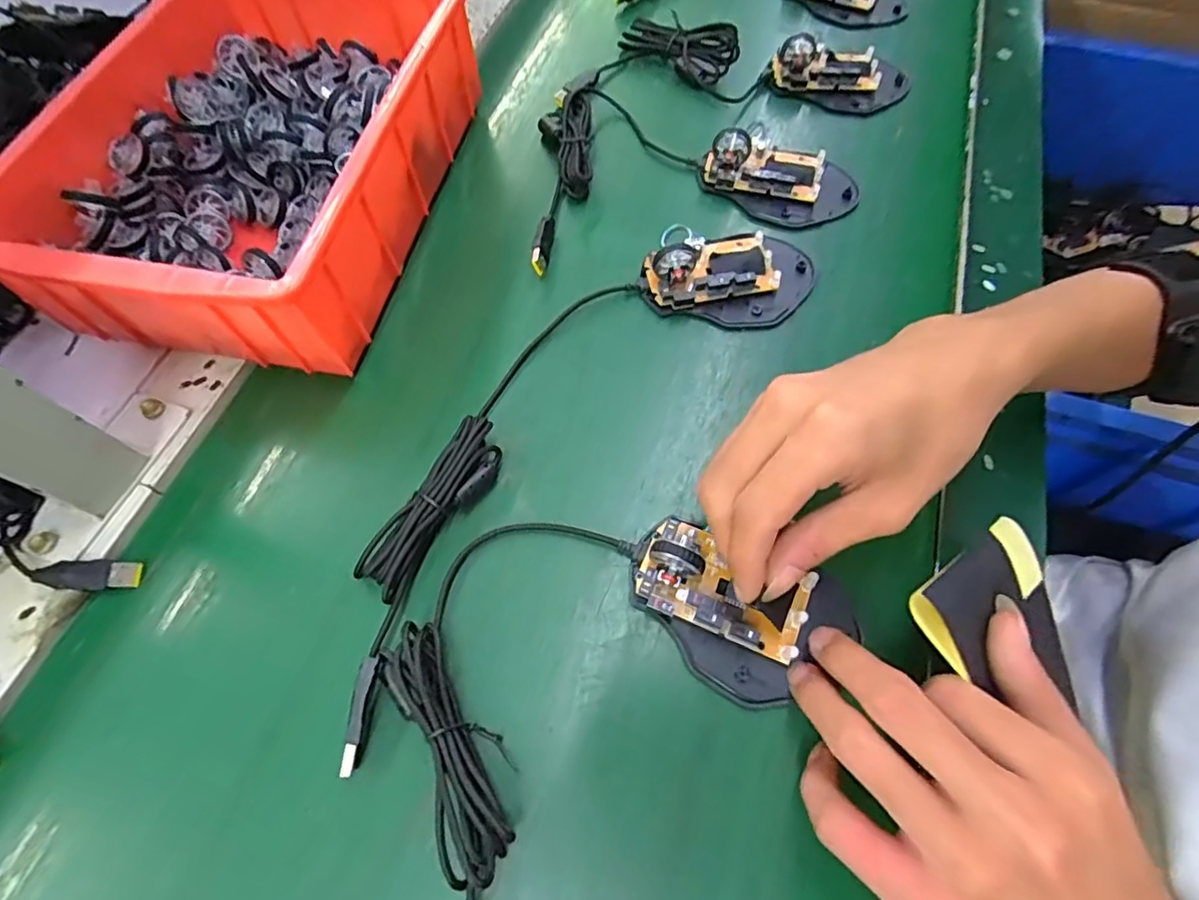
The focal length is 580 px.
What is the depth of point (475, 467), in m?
0.307
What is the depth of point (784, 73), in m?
0.446
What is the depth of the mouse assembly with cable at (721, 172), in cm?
41.6
